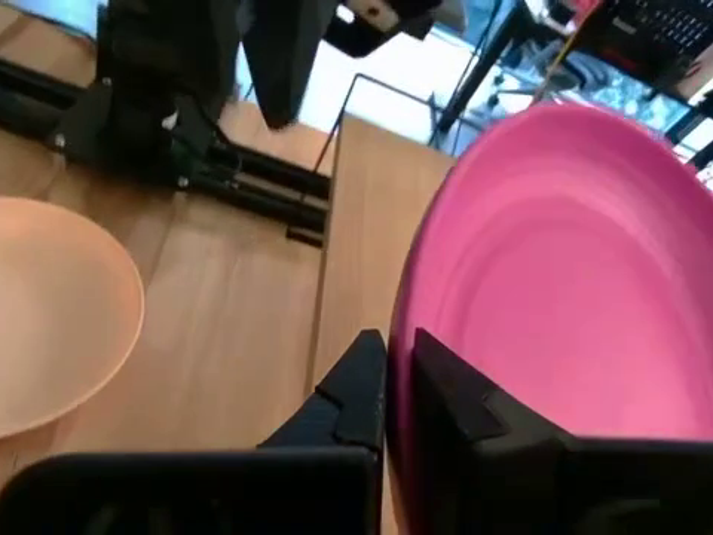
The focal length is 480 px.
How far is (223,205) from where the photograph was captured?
47.7 cm

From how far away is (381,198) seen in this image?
34.1 cm

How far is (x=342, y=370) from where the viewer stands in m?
0.08

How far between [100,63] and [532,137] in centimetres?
35.4

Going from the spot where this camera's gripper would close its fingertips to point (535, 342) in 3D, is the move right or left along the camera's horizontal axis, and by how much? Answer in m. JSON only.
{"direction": "right", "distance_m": 0.047}

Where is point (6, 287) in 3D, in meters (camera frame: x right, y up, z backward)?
(-0.251, -0.014, -0.339)

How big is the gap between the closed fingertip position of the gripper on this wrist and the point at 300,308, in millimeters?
337

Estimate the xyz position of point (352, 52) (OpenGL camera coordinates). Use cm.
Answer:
(-0.2, 10.8, -24.3)

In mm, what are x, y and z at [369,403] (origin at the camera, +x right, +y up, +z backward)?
(2, -20, -71)

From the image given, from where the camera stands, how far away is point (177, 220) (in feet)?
1.45

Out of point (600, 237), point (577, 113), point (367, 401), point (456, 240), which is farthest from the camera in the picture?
point (600, 237)

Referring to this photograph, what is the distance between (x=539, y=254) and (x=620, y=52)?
2.18 metres

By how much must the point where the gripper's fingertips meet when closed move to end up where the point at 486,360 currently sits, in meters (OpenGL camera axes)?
(0.028, -0.008, -0.029)

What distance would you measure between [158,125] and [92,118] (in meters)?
0.06

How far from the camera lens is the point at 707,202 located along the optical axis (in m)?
0.19

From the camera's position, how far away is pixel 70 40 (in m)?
0.53

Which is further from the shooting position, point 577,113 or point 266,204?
point 266,204

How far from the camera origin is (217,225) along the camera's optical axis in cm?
45.8

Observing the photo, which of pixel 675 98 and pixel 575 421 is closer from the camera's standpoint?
pixel 575 421

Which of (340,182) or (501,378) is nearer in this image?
(501,378)

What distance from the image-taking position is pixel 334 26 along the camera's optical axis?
231 mm

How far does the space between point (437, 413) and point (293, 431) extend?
23 mm

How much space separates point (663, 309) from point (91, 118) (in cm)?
45.9

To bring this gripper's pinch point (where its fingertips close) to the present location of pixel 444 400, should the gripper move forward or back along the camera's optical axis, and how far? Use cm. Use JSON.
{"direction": "back", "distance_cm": 3.7}

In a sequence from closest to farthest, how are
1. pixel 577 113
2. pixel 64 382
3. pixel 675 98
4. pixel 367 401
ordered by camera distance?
1. pixel 367 401
2. pixel 577 113
3. pixel 64 382
4. pixel 675 98

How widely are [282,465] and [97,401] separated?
340mm

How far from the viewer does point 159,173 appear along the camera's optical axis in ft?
1.42
